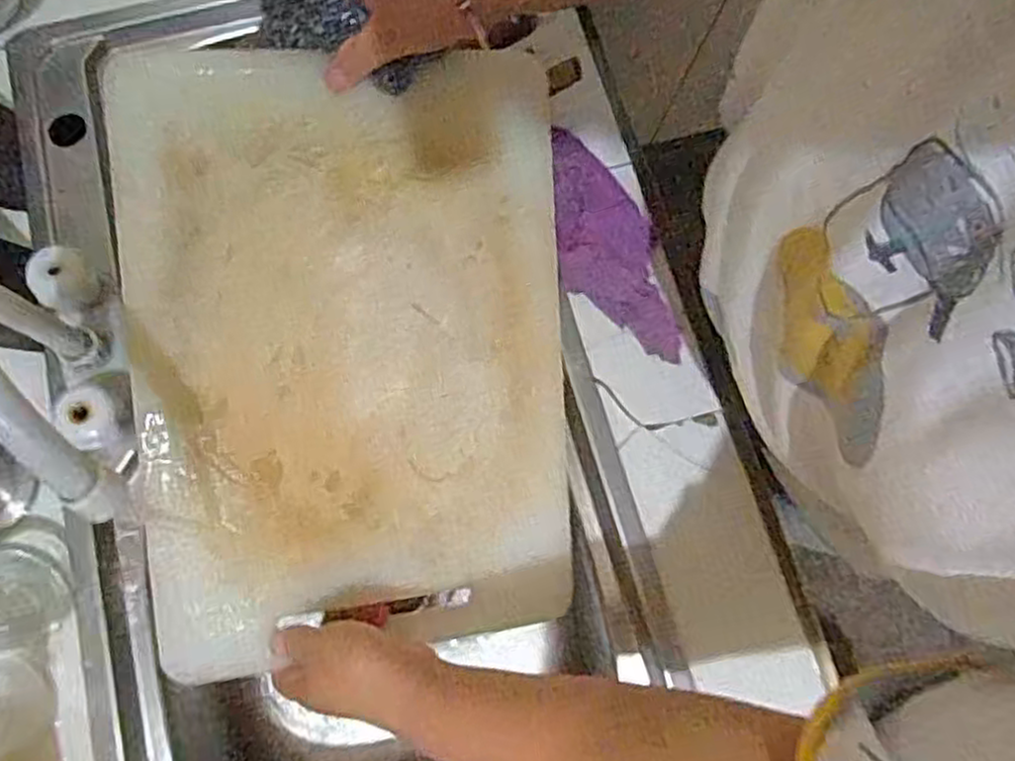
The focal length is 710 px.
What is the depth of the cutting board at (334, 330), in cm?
46.8
